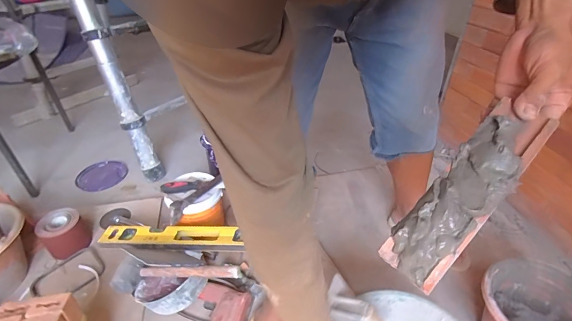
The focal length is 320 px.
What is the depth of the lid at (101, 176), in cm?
125.7
